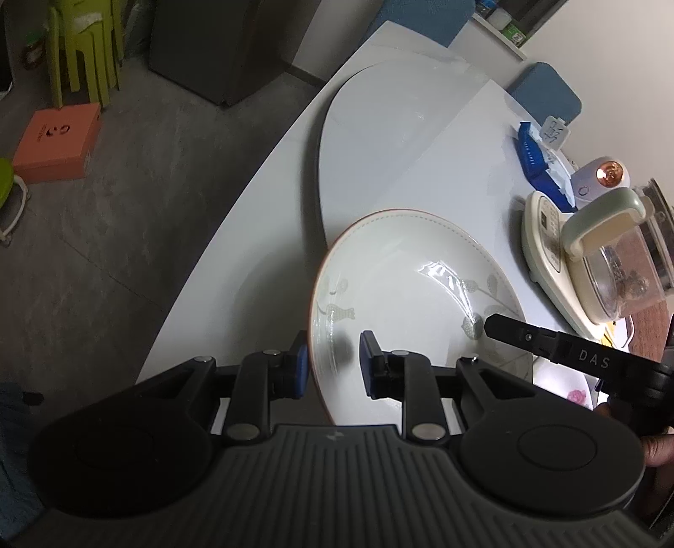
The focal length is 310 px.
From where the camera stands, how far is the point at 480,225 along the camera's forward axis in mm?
343

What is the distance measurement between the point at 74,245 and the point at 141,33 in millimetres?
1105

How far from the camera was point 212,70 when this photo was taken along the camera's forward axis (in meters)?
1.090

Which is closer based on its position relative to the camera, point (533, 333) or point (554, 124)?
point (533, 333)

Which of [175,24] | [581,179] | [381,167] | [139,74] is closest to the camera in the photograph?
[381,167]

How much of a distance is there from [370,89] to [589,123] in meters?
1.582

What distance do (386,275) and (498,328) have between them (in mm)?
92

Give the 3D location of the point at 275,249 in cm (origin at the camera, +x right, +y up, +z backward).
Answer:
(-4.9, 1.0, -24.6)

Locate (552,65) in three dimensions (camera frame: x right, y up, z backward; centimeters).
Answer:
(104.4, 95.1, -103.8)

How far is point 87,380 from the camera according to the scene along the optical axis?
2.204 feet

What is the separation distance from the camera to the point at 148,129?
1.071 meters

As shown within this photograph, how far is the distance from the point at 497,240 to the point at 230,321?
1.011ft

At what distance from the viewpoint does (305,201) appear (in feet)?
0.905

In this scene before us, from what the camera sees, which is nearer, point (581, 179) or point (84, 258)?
point (581, 179)

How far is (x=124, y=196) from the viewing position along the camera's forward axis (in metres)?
0.938

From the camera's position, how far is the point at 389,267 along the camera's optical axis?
20.7 centimetres

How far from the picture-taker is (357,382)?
165 millimetres

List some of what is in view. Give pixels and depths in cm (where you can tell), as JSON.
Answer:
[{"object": "white table", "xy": [270, 261], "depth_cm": 24.0}, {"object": "blue box", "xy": [535, 156], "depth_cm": 47.4}, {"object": "glass kettle", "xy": [607, 261]}, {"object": "round glass turntable", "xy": [379, 139]}]
